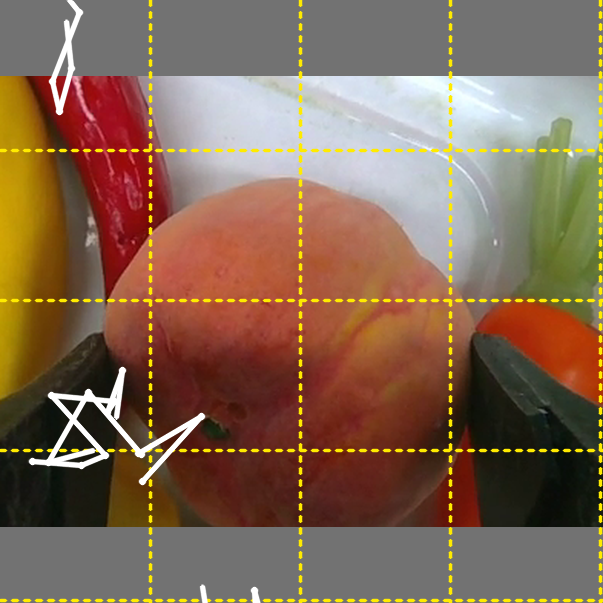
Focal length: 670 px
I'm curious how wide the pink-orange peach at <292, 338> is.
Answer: It's about 64 mm across.
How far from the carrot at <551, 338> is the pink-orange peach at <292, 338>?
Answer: They're about 86 mm apart.
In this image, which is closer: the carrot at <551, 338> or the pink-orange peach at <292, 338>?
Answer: Closer: the pink-orange peach
